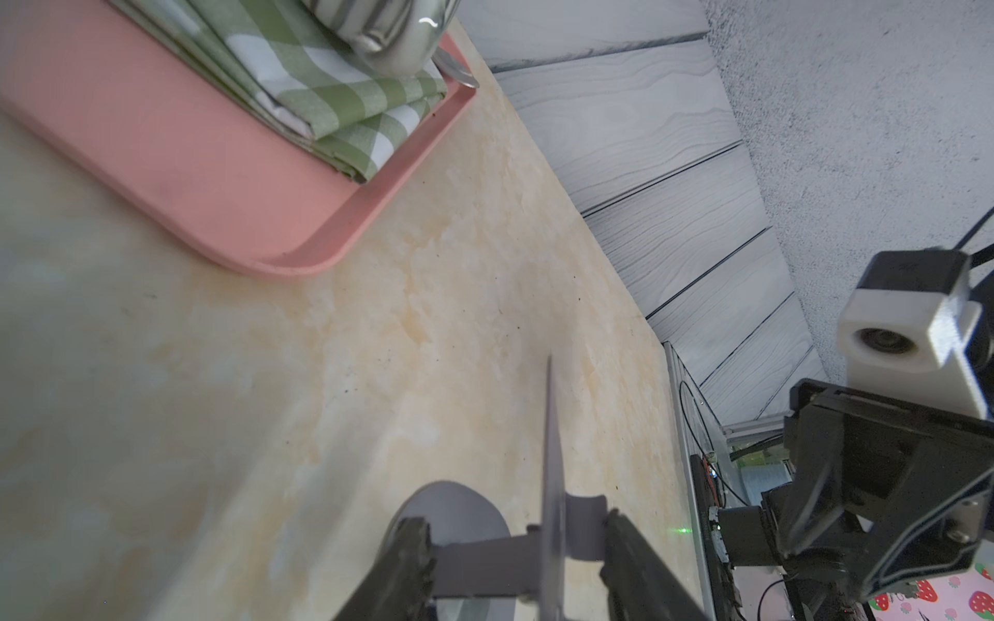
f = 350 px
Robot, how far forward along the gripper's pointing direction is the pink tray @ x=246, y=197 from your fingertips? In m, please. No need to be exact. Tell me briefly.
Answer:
0.07 m ahead.
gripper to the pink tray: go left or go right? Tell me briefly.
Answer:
From what I can see, left.
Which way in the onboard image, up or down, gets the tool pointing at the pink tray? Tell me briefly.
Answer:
Up in the wrist-cam view.
